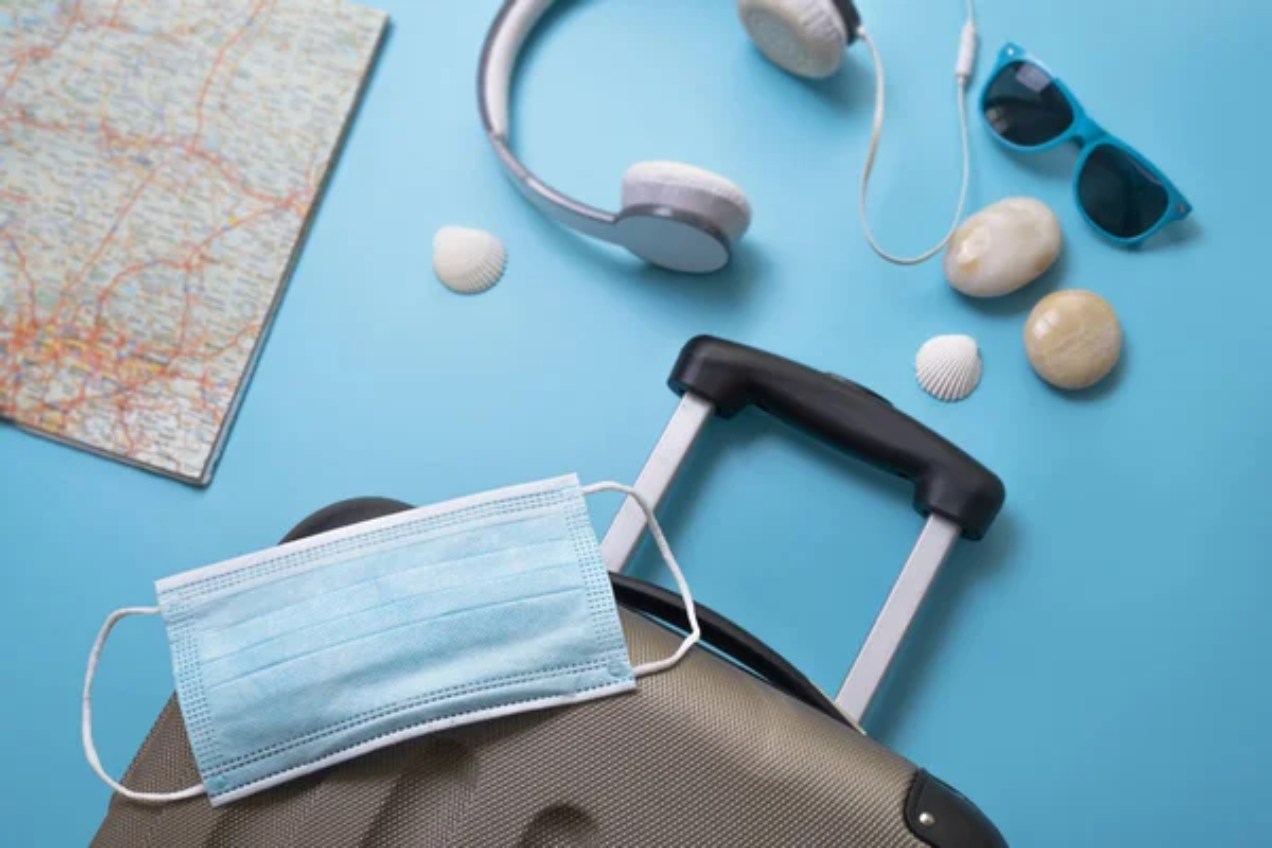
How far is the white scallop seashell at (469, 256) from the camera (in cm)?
72.4
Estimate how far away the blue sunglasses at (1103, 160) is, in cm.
69.6
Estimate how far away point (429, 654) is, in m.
0.477
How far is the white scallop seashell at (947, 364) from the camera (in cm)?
68.1
